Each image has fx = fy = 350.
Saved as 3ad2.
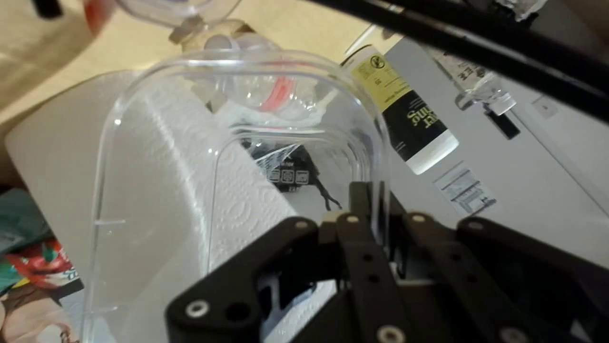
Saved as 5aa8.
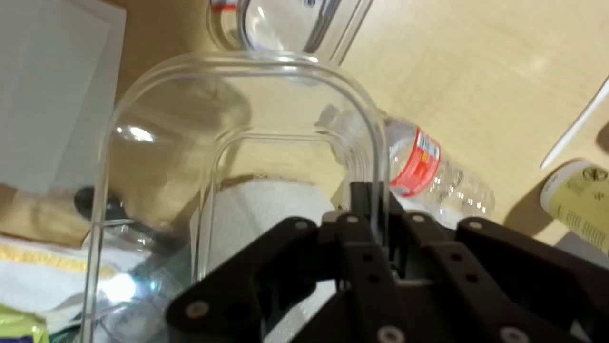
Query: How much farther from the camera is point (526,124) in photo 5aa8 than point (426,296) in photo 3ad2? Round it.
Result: 13 inches
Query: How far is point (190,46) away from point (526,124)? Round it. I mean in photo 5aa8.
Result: ~15 inches
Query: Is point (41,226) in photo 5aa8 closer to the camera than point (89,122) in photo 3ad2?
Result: no
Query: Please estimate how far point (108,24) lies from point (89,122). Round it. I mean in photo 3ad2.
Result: ~3 inches
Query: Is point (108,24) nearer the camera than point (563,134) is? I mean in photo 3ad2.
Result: yes
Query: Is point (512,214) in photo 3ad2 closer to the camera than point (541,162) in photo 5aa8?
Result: no
